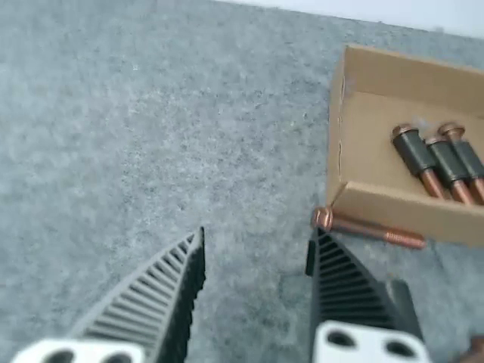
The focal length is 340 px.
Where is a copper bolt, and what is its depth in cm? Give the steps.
Location: (325, 218)
Opposite edges: (313, 215), (424, 246)
Size in the image = √((424 - 313)² + (246 - 215)²) = 115 px
Real size ≈ 7.4 cm
Distance = focal length × real size / size in the image = 340 × 7.4 / 115 = 21.9 cm
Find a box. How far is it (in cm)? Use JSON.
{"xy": [382, 90], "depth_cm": 31.2}
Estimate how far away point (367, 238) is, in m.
0.22
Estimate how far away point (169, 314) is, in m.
0.08
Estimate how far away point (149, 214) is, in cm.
21.7
